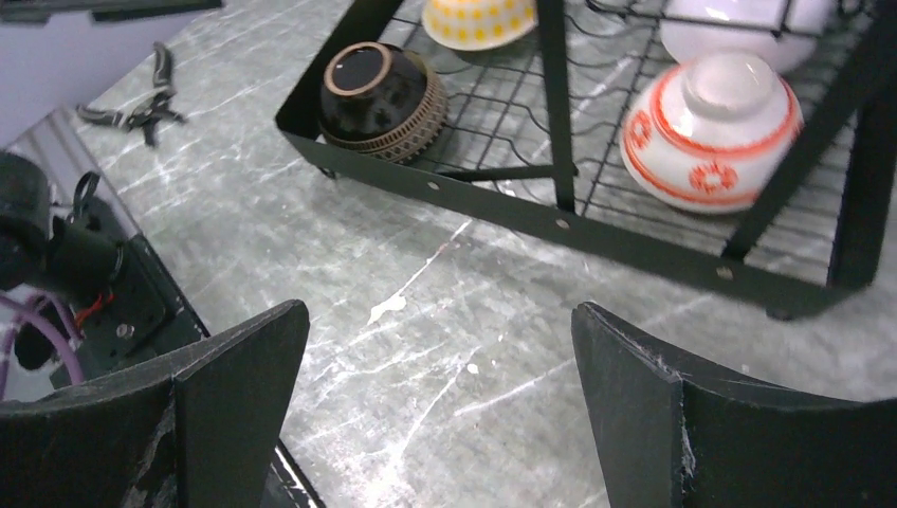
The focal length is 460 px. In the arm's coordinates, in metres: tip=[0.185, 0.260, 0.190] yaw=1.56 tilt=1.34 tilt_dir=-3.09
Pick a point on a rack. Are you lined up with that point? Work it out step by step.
Rack: pixel (559, 195)
Going straight down, the gripper lands at: (519, 398)
Error right in the picture ≈ 0.041 m
Error up in the picture ≈ 0.101 m
Picture right, in the arm's axes = (cos(yaw), sin(yaw)) = (cos(1.56), sin(1.56)) = (0.011, 1.000)
Picture up, in the arm's axes = (-sin(yaw), cos(yaw)) = (-1.000, 0.011)
Move = error right × picture right + error up × picture up = 0.041 × (0.011, 1.000) + 0.101 × (-1.000, 0.011) = (-0.101, 0.042) m
Target = tip + move = (0.185, 0.260) + (-0.101, 0.042) = (0.084, 0.302) m
Distance to move = √((-0.101)² + 0.042²) = 0.109 m
Lined up (within 0.02 m)? 0.109 ≥ 0.02, so no
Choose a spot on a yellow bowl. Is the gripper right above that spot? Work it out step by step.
Yellow bowl: pixel (472, 25)
Going straight down, the gripper lands at: (519, 398)
Error right in the picture ≈ -0.016 m
Error up in the picture ≈ 0.305 m
Picture right, in the arm's axes = (cos(yaw), sin(yaw)) = (cos(1.56), sin(1.56)) = (0.011, 1.000)
Picture up, in the arm's axes = (-sin(yaw), cos(yaw)) = (-1.000, 0.011)
Move = error right × picture right + error up × picture up = -0.016 × (0.011, 1.000) + 0.305 × (-1.000, 0.011) = (-0.305, -0.013) m
Target = tip + move = (0.185, 0.260) + (-0.305, -0.013) = (-0.120, 0.247) m
Distance to move = √((-0.305)² + (-0.013)²) = 0.305 m
Lined up (within 0.02 m)? 0.305 ≥ 0.02, so no
